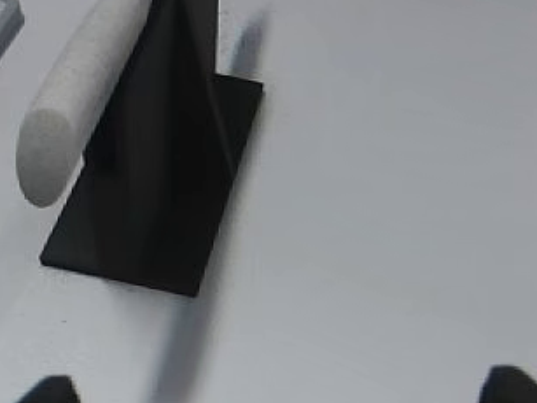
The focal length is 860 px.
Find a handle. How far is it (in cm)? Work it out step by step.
Pixel: (90, 72)
Edge pixels: (58, 59), (115, 86)
Apparent span = √((115 − 58)² + (86 − 59)²) = 63 px
Real span ≈ 2.1 cm
Distance = focal length × real span / apparent span = 860 × 2.1 / 63 = 28.7 cm
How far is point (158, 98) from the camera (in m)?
0.376
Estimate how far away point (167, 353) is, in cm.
39.2
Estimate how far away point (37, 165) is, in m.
0.265
